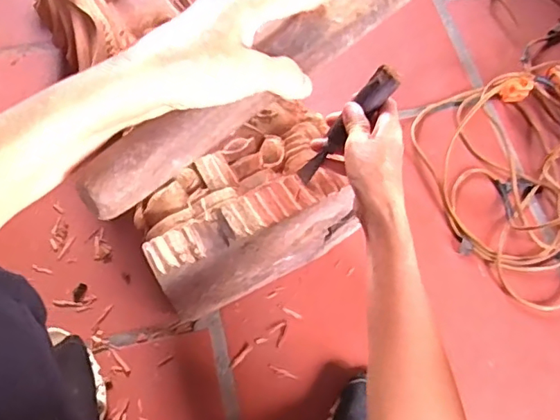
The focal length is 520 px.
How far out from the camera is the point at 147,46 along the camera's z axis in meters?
0.290

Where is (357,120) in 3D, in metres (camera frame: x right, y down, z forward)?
(0.075, -0.087, 0.503)

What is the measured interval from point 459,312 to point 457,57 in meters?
0.428

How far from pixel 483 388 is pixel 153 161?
589mm

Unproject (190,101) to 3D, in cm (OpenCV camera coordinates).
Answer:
(-5.2, -6.2, 30.0)

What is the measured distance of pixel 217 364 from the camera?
693 millimetres

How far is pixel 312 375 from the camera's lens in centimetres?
68.0

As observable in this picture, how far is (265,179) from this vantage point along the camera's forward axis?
1.860 ft

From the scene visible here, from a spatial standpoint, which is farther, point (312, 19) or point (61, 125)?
point (312, 19)

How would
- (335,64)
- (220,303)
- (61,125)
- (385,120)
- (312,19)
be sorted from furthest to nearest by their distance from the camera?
(335,64) → (220,303) → (385,120) → (312,19) → (61,125)

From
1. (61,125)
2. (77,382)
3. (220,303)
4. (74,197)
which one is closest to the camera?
(61,125)

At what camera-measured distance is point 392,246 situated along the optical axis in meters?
0.430

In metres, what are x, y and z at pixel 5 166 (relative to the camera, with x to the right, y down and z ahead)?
(-0.138, -0.022, 0.262)

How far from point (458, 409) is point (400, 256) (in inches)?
4.78

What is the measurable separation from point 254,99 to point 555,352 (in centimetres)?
59.5

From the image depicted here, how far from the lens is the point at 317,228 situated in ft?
2.041

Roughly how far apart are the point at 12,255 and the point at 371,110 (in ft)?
1.765

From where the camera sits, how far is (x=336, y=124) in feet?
1.721

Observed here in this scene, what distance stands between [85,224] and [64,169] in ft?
1.628

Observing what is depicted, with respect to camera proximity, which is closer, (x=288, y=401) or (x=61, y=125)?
(x=61, y=125)

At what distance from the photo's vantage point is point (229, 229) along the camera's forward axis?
21.15 inches

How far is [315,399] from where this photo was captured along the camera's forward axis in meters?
0.668

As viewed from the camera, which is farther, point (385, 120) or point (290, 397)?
point (290, 397)
